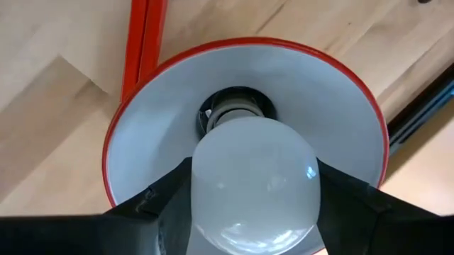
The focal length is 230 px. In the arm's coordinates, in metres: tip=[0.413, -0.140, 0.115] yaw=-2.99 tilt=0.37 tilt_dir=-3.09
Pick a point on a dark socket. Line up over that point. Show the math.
Dark socket: at (237, 106)
Where the gripper would land: (252, 166)
Error right in the picture ≈ 0.001 m
Error up in the picture ≈ 0.023 m
Picture right, in the arm's axes = (cos(yaw), sin(yaw)) = (cos(-2.99), sin(-2.99)) = (-0.989, -0.151)
Picture up, in the arm's axes = (-sin(yaw), cos(yaw)) = (0.151, -0.989)
Move = error right × picture right + error up × picture up = 0.001 × (-0.989, -0.151) + 0.023 × (0.151, -0.989) = (0.002, -0.023) m
Target = tip + move = (0.413, -0.140) + (0.002, -0.023) = (0.415, -0.163) m
Distance to move = √(0.002² + (-0.023)²) = 0.023 m
Lined up already (within 0.02 m)? 0.023 ≥ 0.02, so no
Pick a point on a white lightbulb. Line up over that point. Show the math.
White lightbulb: at (252, 176)
Where the gripper would land: (252, 166)
Error right in the picture ≈ -0.010 m
Error up in the picture ≈ 0.010 m (as if seen from straight overhead; perspective puts the point's pixel below the landing spot)
Picture right, in the arm's axes = (cos(yaw), sin(yaw)) = (cos(-2.99), sin(-2.99)) = (-0.989, -0.151)
Picture up, in the arm's axes = (-sin(yaw), cos(yaw)) = (0.151, -0.989)
Move = error right × picture right + error up × picture up = -0.010 × (-0.989, -0.151) + 0.010 × (0.151, -0.989) = (0.011, -0.008) m
Target = tip + move = (0.413, -0.140) + (0.011, -0.008) = (0.424, -0.148) m
Distance to move = √(0.011² + (-0.008)²) = 0.014 m
Lined up already (within 0.02 m)? 0.014 < 0.02, so yes
